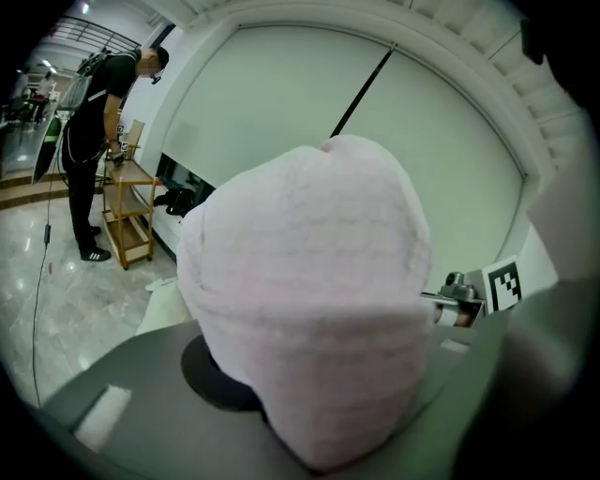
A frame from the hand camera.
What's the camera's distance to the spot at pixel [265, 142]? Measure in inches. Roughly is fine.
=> 33 in
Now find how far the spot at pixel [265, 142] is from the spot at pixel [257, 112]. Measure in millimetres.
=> 287 mm
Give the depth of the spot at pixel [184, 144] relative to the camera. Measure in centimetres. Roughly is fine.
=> 99 cm
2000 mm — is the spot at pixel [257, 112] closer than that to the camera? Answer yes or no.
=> Yes
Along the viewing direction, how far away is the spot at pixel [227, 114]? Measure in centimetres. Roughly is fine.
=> 85 cm
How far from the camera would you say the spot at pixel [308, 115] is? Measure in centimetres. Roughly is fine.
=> 75 cm
